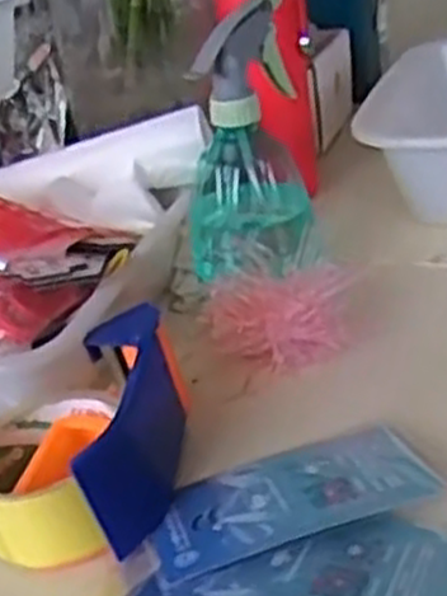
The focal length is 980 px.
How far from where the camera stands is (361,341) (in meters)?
0.600

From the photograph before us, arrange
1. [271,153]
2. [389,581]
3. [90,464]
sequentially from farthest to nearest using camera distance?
[271,153], [90,464], [389,581]

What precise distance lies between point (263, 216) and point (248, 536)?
0.287m

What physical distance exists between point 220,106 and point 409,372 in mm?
203

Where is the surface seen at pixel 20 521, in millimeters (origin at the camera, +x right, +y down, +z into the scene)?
(-93, 103, 454)

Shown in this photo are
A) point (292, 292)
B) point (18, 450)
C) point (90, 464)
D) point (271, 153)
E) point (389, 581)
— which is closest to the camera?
point (389, 581)

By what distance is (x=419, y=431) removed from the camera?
55.9cm

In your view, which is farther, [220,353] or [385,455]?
[220,353]

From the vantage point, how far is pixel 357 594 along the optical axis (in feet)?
1.318

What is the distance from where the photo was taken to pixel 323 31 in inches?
37.20

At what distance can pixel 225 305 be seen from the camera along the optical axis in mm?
612

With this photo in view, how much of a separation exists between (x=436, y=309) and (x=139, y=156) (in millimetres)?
225

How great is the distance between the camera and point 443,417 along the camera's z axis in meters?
0.562

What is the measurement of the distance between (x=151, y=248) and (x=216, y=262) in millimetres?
50

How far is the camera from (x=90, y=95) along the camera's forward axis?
0.766 meters

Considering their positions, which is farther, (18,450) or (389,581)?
(18,450)

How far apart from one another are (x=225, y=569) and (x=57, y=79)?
19.30 inches

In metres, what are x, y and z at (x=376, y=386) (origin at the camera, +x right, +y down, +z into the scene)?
(0.091, 0.053, 0.576)

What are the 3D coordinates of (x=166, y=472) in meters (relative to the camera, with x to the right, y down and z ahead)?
(-0.029, 0.091, 0.510)

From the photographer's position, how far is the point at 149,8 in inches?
29.94

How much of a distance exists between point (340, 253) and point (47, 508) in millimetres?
310

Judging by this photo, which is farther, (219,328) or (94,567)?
(219,328)

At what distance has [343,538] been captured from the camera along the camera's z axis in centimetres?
44.1
